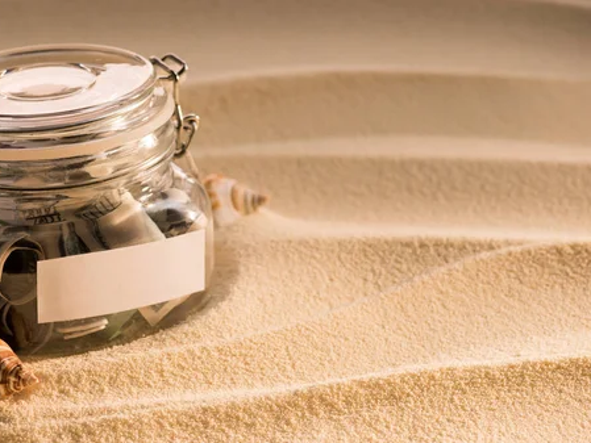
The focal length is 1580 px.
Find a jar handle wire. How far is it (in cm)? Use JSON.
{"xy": [182, 120], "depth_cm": 65.5}
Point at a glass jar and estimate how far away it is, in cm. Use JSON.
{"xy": [58, 197], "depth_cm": 60.7}
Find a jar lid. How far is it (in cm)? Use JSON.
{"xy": [45, 111], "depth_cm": 60.2}
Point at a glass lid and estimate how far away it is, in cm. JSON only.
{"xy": [44, 87], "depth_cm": 63.0}
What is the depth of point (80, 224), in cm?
60.9
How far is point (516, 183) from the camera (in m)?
0.768
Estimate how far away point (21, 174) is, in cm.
60.2
